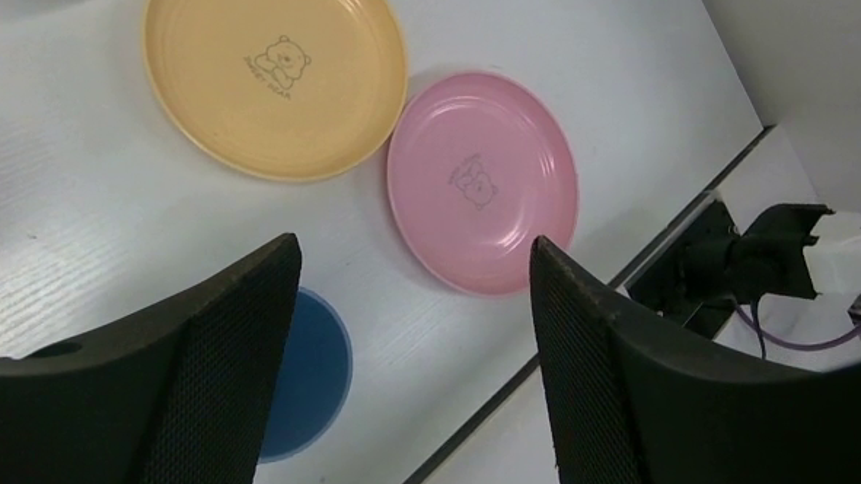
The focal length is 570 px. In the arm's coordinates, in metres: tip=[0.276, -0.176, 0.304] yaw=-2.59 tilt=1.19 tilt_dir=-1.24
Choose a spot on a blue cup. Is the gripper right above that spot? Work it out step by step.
Blue cup: at (315, 373)
Spot straight below the gripper: (224, 292)
Error right in the picture ≈ 0.038 m
Error up in the picture ≈ -0.048 m
Picture right, in the arm's axes = (cos(yaw), sin(yaw)) = (cos(-2.59), sin(-2.59)) = (-0.852, -0.524)
Picture up, in the arm's axes = (-sin(yaw), cos(yaw)) = (0.524, -0.852)
Move = error right · picture right + error up · picture up = 0.038 · (-0.852, -0.524) + (-0.048) · (0.524, -0.852) = (-0.058, 0.021) m
Target = tip + move = (0.276, -0.176) + (-0.058, 0.021) = (0.218, -0.155) m
Distance to move = √((-0.058)² + 0.021²) = 0.062 m
Lined up (within 0.02 m)? 0.062 ≥ 0.02, so no
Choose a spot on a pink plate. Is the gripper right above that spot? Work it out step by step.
Pink plate: at (481, 159)
Spot straight below the gripper: (224, 292)
Error right in the picture ≈ 0.211 m
Error up in the picture ≈ 0.126 m
Picture right, in the arm's axes = (cos(yaw), sin(yaw)) = (cos(-2.59), sin(-2.59)) = (-0.852, -0.524)
Picture up, in the arm's axes = (-sin(yaw), cos(yaw)) = (0.524, -0.852)
Move = error right · picture right + error up · picture up = 0.211 · (-0.852, -0.524) + 0.126 · (0.524, -0.852) = (-0.114, -0.218) m
Target = tip + move = (0.276, -0.176) + (-0.114, -0.218) = (0.162, -0.394) m
Distance to move = √((-0.114)² + (-0.218)²) = 0.246 m
Lined up (within 0.02 m)? 0.246 ≥ 0.02, so no
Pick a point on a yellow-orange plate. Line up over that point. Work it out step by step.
Yellow-orange plate: at (274, 45)
Spot straight below the gripper: (224, 292)
Error right in the picture ≈ 0.019 m
Error up in the picture ≈ 0.187 m
Picture right, in the arm's axes = (cos(yaw), sin(yaw)) = (cos(-2.59), sin(-2.59)) = (-0.852, -0.524)
Picture up, in the arm's axes = (-sin(yaw), cos(yaw)) = (0.524, -0.852)
Move = error right · picture right + error up · picture up = 0.019 · (-0.852, -0.524) + 0.187 · (0.524, -0.852) = (0.082, -0.169) m
Target = tip + move = (0.276, -0.176) + (0.082, -0.169) = (0.358, -0.345) m
Distance to move = √(0.082² + (-0.169)²) = 0.188 m
Lined up to begin with (within 0.02 m)? 0.188 ≥ 0.02, so no
